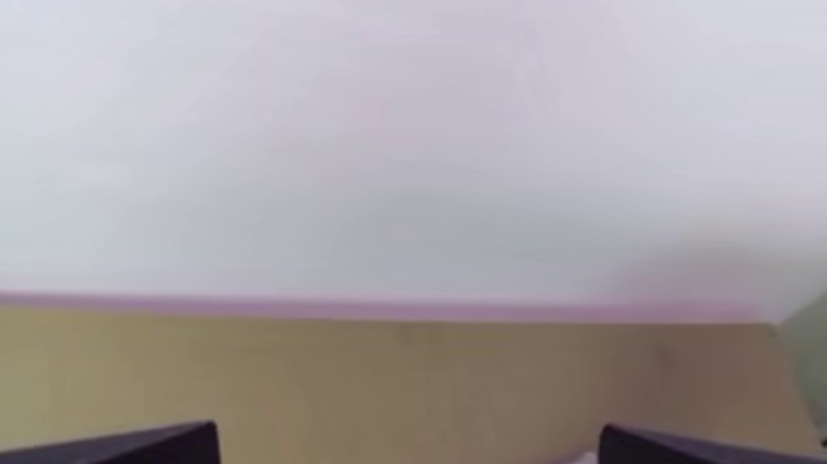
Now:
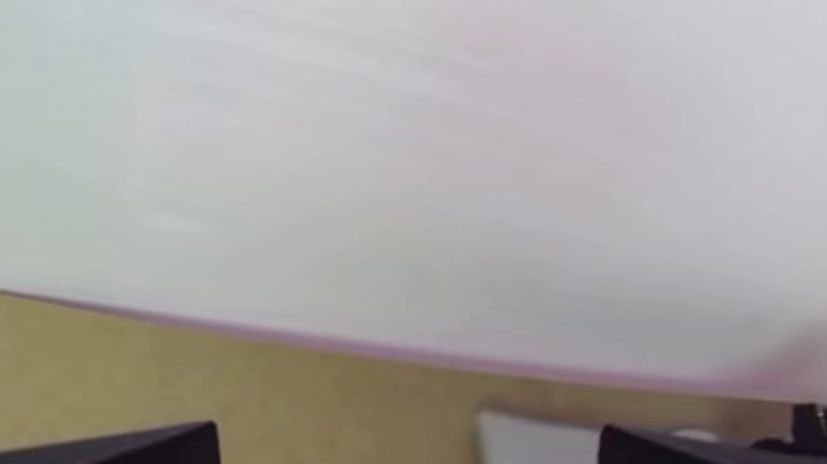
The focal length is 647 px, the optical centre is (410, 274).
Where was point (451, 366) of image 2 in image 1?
[330, 316]
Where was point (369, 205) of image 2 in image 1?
[197, 146]
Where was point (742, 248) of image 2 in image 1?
[658, 162]
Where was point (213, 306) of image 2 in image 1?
[51, 278]
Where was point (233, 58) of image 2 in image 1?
out of view
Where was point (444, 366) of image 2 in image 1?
[321, 317]
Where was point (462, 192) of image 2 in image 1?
[307, 119]
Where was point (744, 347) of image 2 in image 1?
[667, 269]
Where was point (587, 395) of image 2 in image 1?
[491, 335]
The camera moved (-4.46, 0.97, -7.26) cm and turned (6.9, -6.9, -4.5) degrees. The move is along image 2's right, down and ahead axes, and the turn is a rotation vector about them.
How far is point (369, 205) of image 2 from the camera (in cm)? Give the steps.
Same point in image 1: (197, 146)
Lens distortion: too large to triangulate
Depth ≈ 43.2 cm
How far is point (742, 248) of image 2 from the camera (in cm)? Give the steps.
Same point in image 1: (658, 162)
Lens distortion: too large to triangulate
Depth ≈ 53.1 cm
